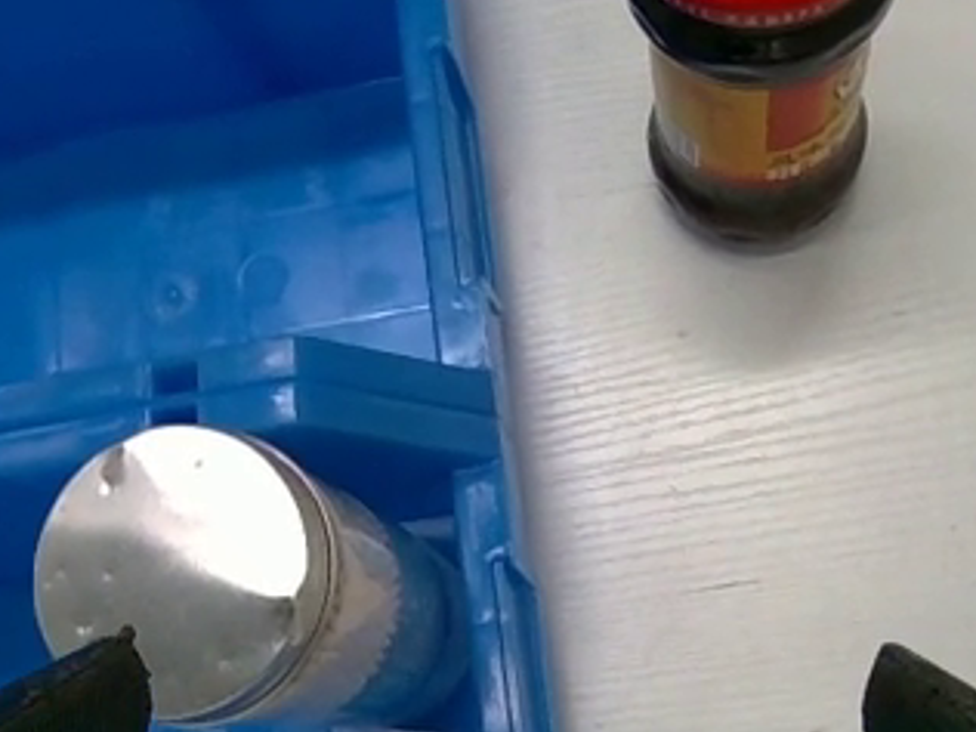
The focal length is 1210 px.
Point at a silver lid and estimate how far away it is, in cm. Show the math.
Pixel: (186, 535)
Opposite edges: (62, 491), (307, 642)
Apparent size = sqrt((307 - 62)**2 + (642 - 491)**2) = 288 px
True size ~ 5.7 cm
Depth = focal length * true size / apparent size = 1210 * 5.7 / 288 = 23.9 cm
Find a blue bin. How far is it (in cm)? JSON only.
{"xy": [20, 122], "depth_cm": 40.6}
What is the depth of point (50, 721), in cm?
12.3
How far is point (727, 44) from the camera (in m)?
0.273
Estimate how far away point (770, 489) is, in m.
0.370
